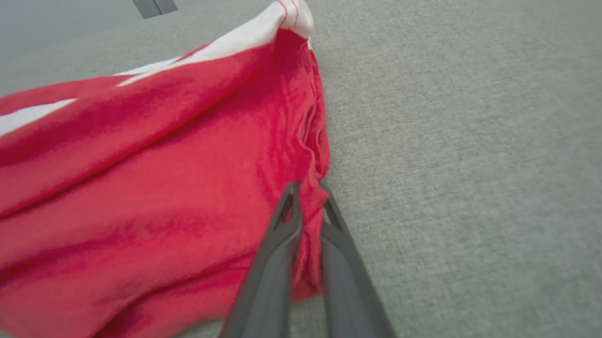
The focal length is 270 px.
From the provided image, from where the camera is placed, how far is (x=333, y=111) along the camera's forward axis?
0.146 meters

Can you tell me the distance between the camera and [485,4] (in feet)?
0.632

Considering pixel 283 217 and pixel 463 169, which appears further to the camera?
pixel 463 169

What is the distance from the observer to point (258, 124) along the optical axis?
0.459ft

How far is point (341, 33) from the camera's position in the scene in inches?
7.48

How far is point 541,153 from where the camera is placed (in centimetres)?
11.7

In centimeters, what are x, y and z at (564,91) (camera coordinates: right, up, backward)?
(13.6, 4.0, -13.5)

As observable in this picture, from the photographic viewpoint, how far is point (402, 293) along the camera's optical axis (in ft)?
0.313

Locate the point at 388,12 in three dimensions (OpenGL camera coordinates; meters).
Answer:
(0.065, 0.117, -0.200)

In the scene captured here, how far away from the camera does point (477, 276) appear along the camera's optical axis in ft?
0.312

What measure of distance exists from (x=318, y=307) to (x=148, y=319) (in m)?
0.063

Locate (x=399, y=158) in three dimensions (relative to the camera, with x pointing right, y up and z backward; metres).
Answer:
(0.045, 0.005, -0.124)

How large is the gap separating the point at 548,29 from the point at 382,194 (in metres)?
0.168

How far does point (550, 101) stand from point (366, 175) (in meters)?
0.103

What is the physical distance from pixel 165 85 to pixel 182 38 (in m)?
0.117

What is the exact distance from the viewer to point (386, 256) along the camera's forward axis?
0.336 feet

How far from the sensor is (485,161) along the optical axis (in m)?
0.118

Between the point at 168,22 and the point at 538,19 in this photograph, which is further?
the point at 168,22

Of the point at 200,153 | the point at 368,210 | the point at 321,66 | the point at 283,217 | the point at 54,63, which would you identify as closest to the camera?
the point at 283,217

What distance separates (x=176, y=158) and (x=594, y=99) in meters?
0.211

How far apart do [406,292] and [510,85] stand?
123 mm

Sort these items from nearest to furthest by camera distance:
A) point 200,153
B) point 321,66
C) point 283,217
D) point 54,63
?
1. point 283,217
2. point 200,153
3. point 321,66
4. point 54,63

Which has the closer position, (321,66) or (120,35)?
(321,66)
